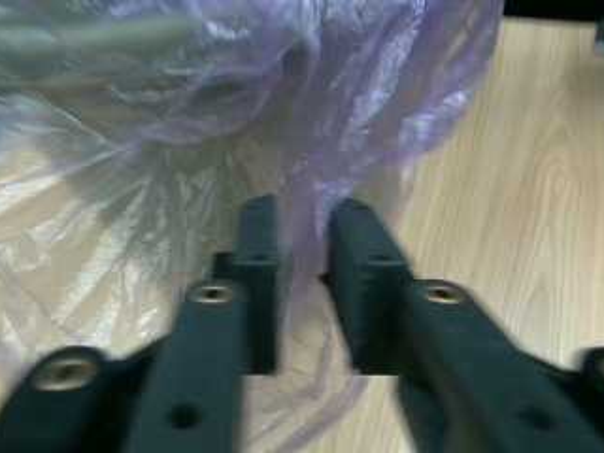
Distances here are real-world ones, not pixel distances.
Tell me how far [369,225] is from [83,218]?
0.248 m

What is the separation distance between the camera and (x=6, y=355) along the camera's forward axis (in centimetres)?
24.4

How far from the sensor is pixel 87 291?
26.1 centimetres

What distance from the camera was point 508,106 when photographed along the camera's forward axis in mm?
372

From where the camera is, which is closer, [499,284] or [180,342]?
[180,342]

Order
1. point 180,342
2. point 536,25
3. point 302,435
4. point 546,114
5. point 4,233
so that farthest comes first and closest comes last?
point 536,25 > point 546,114 > point 4,233 > point 302,435 > point 180,342

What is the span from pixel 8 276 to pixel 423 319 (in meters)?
0.297

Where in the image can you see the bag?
(153, 142)

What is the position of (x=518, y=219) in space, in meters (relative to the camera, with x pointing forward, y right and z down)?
(0.293, 0.148, -0.005)

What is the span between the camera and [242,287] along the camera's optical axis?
2.98 inches

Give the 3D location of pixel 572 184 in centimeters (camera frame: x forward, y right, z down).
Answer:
(31.1, 19.6, -3.1)

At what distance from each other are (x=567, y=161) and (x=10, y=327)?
41.5 cm

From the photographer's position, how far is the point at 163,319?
254 mm

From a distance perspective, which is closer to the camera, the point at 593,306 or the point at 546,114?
the point at 593,306

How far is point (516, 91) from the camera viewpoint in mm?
385

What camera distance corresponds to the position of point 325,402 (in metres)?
0.220

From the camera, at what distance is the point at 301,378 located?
0.227 meters

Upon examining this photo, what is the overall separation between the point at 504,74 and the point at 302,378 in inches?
13.56
